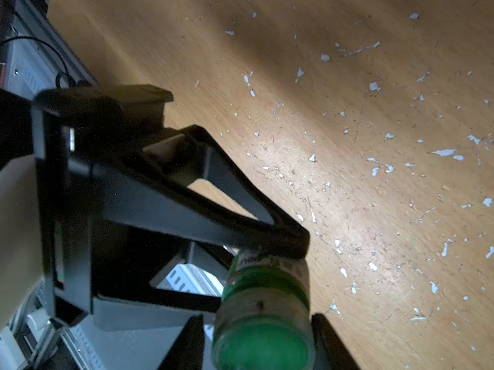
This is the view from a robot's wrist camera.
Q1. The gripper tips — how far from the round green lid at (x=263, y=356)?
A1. 0.018 metres.

